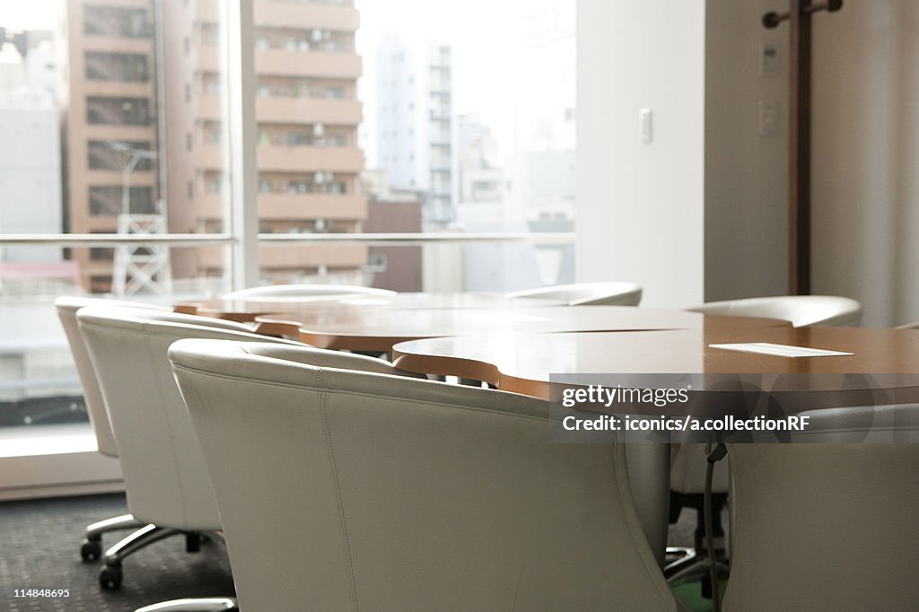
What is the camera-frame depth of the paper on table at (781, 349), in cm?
166.3
